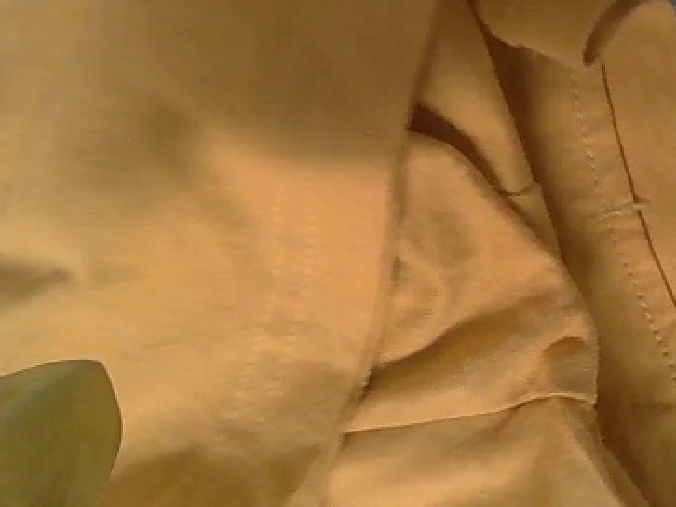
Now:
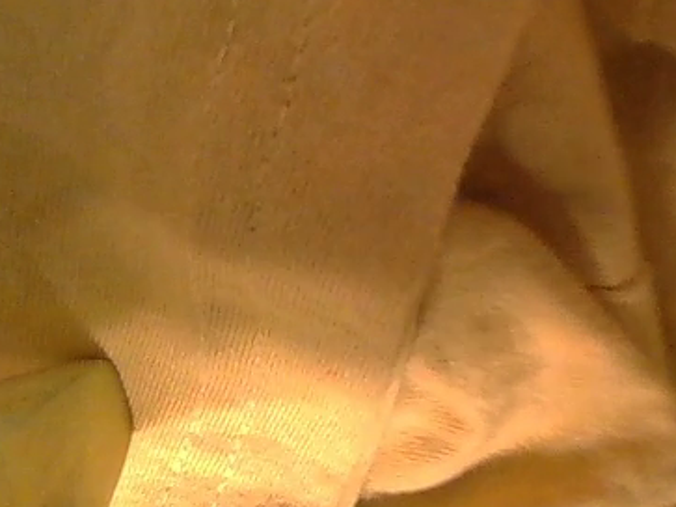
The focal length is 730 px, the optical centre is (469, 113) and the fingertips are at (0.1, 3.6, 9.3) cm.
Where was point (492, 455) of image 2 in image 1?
[454, 324]
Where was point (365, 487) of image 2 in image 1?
[377, 358]
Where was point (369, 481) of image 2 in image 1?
[379, 353]
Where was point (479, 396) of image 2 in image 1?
[440, 265]
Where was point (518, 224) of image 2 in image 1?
[451, 147]
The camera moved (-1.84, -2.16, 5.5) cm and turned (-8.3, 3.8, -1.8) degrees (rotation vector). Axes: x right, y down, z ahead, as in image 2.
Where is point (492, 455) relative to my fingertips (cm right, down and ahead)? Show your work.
Same point in image 1: (454, 324)
Lens distortion: small
Without the rotation = (454, 324) rotated by (8.3, -3.8, 1.8) degrees = (402, 213)
Disparity in y = 213 - 455 = -242 px
Pixels from centre = 213 - 113 = 100 px
Depth = (focal length × move down - pixels from centre × move ahead) / disparity = (730 × (-2.16) - 100 × 5.5) / (-242) = (-1576.8 - 550) / (-242) = -2126.8 / (-242) = 8.8 cm
Right of the camera = (x - centre x) × depth / focal length = (492 - 469) × 8.8 / 730 = 0.3 cm
Down from the camera = (y - centre y) × depth / focal length = (455 - 113) × 8.8 / 730 = 4.1 cm
Offset = (right, down, depth) - fingertips = (0.3, 4.1, 8.8) - (0.1, 3.6, 9.3) = (0.2, 0.5, -0.5) cm
Between the fingers? yes
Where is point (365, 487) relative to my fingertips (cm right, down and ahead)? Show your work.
Same point in image 1: (377, 358)
Lens distortion: small
Without the rotation = (377, 358) rotated by (8.3, -3.8, 1.8) degrees = (326, 243)
Disparity in y = 243 - 487 = -244 px
Pixels from centre = 243 - 113 = 130 px
Depth = (focal length × move down - pixels from centre × move ahead) / disparity = (730 × (-2.16) - 130 × 5.5) / (-244) = (-1576.8 - 715) / (-244) = -2291.8 / (-244) = 9.4 cm
Right of the camera = (x - centre x) × depth / focal length = (365 - 469) × 9.4 / 730 = -1.3 cm
Down from the camera = (y - centre y) × depth / focal length = (487 - 113) × 9.4 / 730 = 4.8 cm
Offset = (right, down, depth) - fingertips = (-1.3, 4.8, 9.4) - (0.1, 3.6, 9.3) = (-1.4, 1.2, 0.1) cm
Between the fingers? maybe
